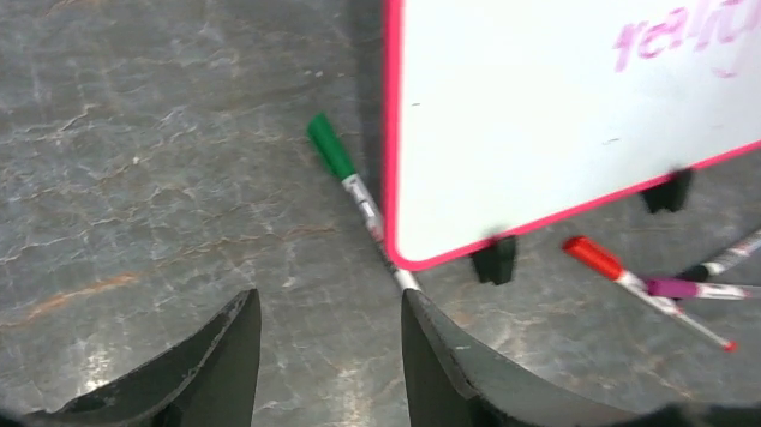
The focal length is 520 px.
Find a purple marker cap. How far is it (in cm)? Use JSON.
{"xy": [664, 288], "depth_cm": 33.7}
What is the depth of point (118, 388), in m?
0.084
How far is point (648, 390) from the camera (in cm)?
33.7
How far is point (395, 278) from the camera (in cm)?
30.6
